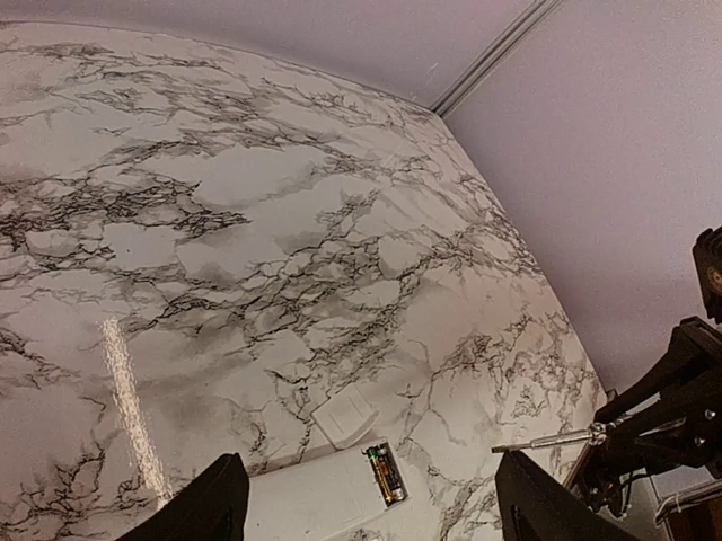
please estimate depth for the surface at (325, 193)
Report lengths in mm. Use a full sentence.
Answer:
Seen from the camera, the surface at (325, 193) lies at a depth of 399 mm.
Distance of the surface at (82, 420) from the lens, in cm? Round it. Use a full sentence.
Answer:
Seen from the camera, the surface at (82, 420) lies at a depth of 16 cm.
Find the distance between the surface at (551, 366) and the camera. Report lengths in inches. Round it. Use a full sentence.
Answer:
The distance between the lens and the surface at (551, 366) is 20 in.
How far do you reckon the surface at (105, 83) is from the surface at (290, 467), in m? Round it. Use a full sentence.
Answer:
The 3D distance between the surface at (105, 83) and the surface at (290, 467) comes to 0.39 m.
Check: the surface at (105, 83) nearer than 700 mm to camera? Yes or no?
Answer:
yes
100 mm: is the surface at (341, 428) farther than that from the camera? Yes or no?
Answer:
yes
